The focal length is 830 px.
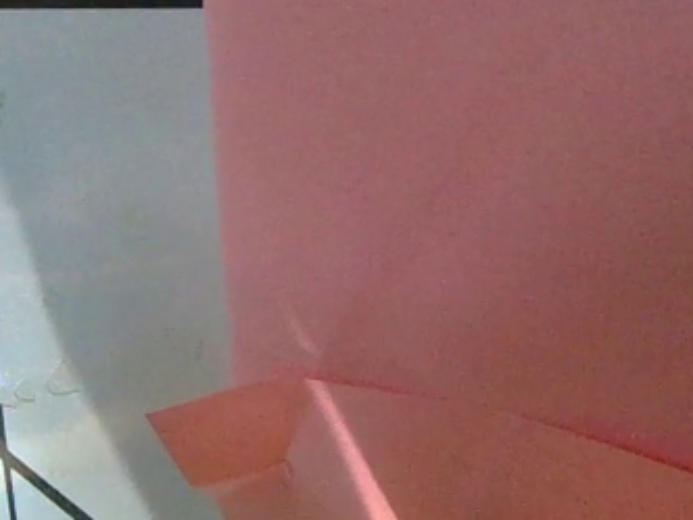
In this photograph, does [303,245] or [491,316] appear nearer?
[491,316]

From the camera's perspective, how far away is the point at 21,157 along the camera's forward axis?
16.1cm

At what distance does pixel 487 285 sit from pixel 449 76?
0.070ft

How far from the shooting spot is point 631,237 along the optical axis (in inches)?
2.77

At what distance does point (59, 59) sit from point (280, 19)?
5.9 centimetres

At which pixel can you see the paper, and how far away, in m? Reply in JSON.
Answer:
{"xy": [606, 92], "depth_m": 0.070}

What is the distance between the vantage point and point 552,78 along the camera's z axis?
0.074 metres

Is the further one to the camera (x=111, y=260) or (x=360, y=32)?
(x=111, y=260)

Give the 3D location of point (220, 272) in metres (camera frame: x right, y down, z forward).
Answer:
(-0.018, 0.002, 0.119)

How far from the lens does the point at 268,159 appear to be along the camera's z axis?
107 millimetres

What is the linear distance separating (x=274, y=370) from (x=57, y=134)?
65 millimetres

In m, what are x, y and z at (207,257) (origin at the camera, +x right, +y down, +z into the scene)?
(-0.020, 0.000, 0.121)

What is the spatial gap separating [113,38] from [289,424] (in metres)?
0.064

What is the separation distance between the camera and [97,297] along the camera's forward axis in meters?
0.149

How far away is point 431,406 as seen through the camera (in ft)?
0.298

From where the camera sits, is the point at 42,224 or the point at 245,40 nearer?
the point at 245,40

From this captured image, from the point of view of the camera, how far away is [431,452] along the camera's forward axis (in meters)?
0.092

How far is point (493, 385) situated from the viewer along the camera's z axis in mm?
84
